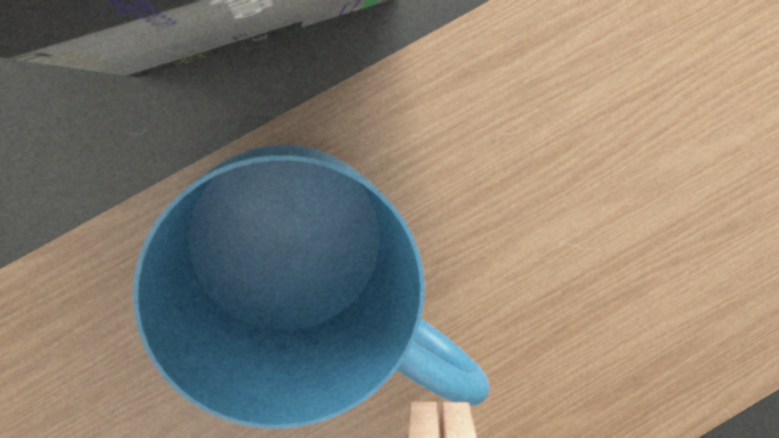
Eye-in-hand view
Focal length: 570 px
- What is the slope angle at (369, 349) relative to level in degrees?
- 89°.
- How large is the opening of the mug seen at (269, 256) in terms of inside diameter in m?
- 0.071 m.
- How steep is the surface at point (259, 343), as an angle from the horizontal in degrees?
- 87°.
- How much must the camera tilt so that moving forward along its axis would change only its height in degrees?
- 15°.
